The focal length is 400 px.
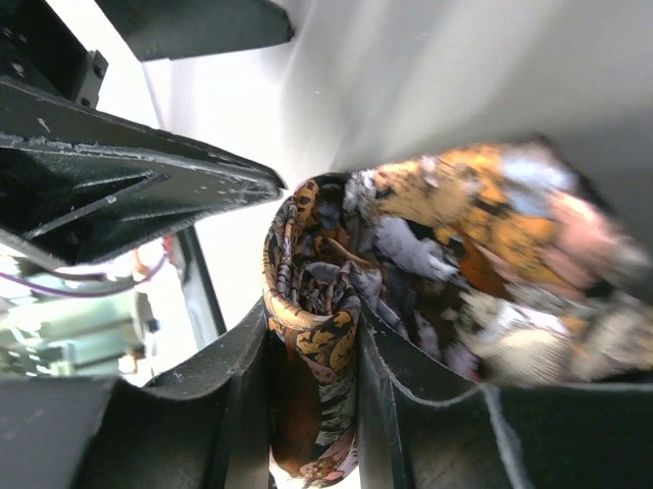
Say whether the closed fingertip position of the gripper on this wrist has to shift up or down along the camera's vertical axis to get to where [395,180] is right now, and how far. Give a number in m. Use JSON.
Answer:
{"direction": "up", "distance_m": 0.038}

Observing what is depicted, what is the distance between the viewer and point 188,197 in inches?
5.22

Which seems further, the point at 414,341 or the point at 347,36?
the point at 347,36

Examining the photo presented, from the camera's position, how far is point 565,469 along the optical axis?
3.0cm

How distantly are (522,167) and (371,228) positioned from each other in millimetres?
64

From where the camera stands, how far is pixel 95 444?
0.031 m

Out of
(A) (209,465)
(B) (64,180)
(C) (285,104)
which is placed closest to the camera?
(A) (209,465)

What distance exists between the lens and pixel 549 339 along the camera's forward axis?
0.261 ft

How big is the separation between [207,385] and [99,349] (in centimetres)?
315.7

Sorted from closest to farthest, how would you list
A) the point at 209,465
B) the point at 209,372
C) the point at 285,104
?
the point at 209,465
the point at 209,372
the point at 285,104

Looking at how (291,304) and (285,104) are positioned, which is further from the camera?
(285,104)

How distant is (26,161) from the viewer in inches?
4.38

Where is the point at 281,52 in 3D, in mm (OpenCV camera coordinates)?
(-21, -91, 185)

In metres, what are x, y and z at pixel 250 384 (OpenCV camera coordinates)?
(-0.013, 0.024, 0.071)

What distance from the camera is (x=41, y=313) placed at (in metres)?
2.624

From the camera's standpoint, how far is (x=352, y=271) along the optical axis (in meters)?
0.129

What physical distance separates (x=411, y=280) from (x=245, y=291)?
0.658 feet

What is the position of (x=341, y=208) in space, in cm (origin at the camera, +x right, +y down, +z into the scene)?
(0.6, -1.5, 15.3)

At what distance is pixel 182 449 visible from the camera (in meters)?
0.046

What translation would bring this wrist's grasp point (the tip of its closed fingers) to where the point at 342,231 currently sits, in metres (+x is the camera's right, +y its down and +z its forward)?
(0.010, -0.026, 0.000)

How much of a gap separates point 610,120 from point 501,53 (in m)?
0.030

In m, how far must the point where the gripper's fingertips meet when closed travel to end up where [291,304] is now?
0.048

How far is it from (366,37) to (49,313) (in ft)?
10.397

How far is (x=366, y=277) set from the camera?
129 millimetres

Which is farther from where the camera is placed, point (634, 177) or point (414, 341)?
point (414, 341)

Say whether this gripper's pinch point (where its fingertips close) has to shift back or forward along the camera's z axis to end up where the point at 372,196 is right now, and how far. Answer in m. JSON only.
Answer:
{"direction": "back", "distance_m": 0.024}

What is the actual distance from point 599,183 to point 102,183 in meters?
0.131
